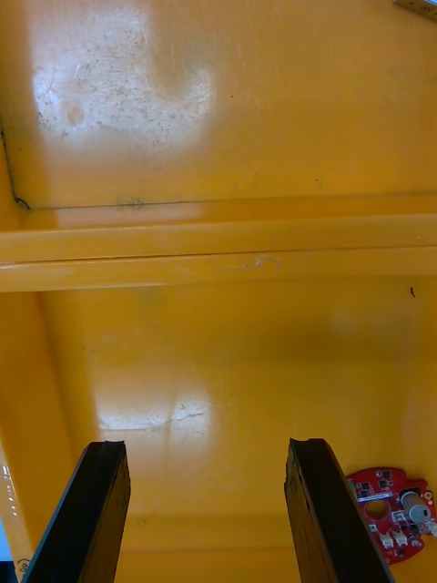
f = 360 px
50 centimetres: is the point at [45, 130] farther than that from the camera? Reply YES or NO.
NO
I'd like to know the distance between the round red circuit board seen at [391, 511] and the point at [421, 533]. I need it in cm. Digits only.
2.8
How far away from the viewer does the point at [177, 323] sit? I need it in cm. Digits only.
25.4
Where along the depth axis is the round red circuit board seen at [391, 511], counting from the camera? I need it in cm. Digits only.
29.1
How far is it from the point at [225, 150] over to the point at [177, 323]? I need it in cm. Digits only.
12.0
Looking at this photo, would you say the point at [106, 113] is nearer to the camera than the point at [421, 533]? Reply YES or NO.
YES
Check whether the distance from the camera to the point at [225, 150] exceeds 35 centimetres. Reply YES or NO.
NO
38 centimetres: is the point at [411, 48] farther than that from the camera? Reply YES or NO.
NO
